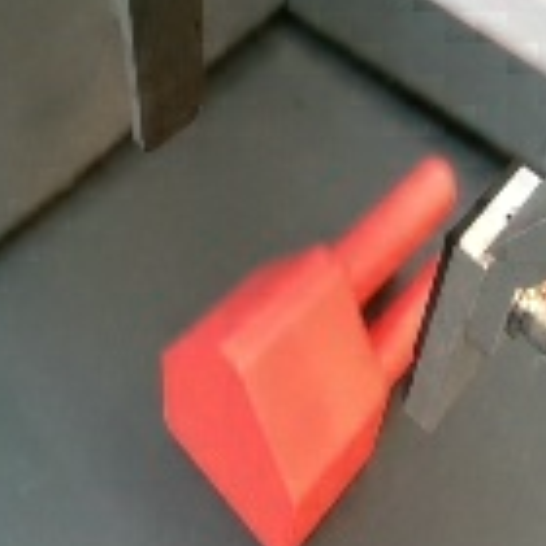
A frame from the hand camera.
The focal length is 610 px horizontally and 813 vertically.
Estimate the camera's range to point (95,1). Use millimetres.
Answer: Looking through the camera, point (95,1) is about 254 mm away.
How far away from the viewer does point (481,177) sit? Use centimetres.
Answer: In this image, the depth of point (481,177) is roughly 26.5 cm.
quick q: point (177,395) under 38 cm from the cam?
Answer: Yep
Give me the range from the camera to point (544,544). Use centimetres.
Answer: Measured from the camera, point (544,544) is 18.2 cm away.
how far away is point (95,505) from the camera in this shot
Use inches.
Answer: Point (95,505) appears at a camera distance of 7.2 in.
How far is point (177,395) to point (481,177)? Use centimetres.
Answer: The straight-line distance between point (177,395) and point (481,177) is 15.6 cm.
